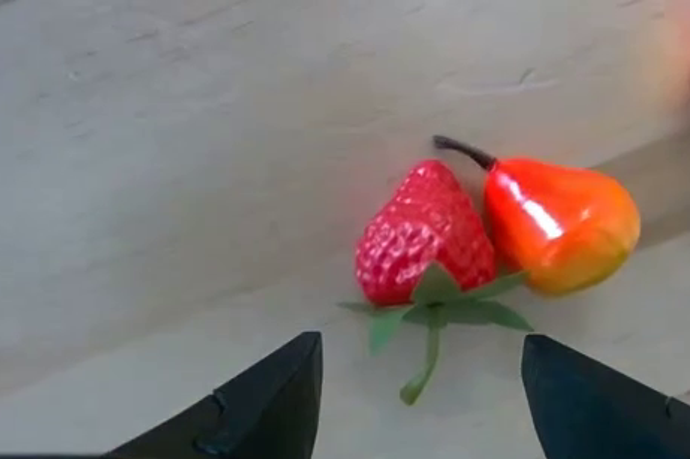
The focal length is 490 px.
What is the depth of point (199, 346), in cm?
12.4
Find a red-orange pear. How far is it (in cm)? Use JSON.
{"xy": [563, 225], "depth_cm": 10.3}
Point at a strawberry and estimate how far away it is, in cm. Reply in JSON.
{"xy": [415, 238], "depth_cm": 9.7}
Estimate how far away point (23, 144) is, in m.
0.104
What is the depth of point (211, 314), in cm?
12.2
